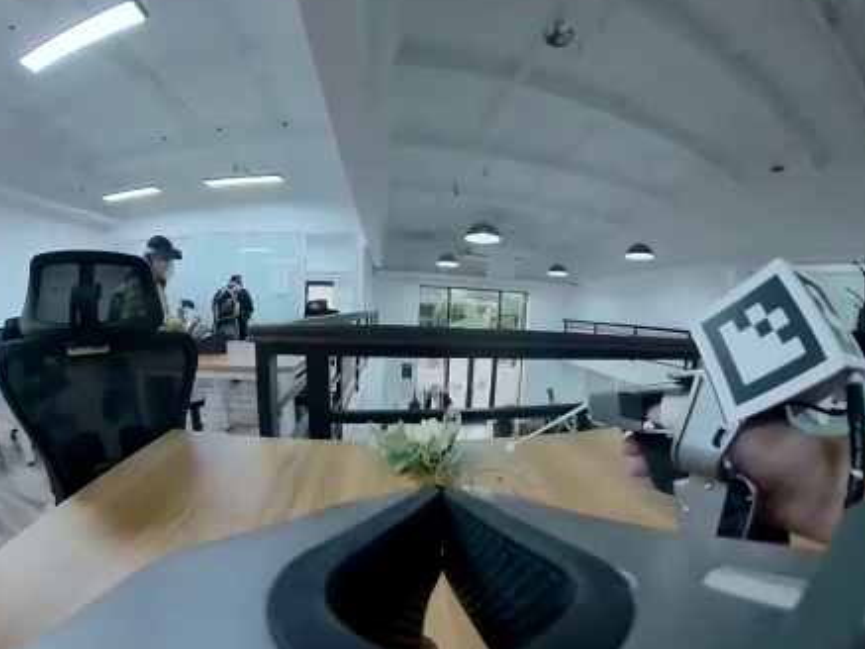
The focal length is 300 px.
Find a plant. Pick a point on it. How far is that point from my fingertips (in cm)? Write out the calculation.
Where the fingertips would meet: pixel (469, 484), depth ≈ 11.0 cm
Plant: pixel (422, 444), depth ≈ 57.7 cm
Ahead = object depth − fingertip depth = 57.7 − 11.0 = 46.7 cm
Right of the fingertips ≈ -6.1 cm
Down from the fingertips ≈ 14.0 cm
Straight-line distance = √(ahead² + right² + down²) = √(46.7² + (-6.1)² + 14.0²) = 49.1 cm
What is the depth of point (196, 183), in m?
4.068
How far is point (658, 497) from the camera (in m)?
0.480
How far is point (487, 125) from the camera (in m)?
3.625
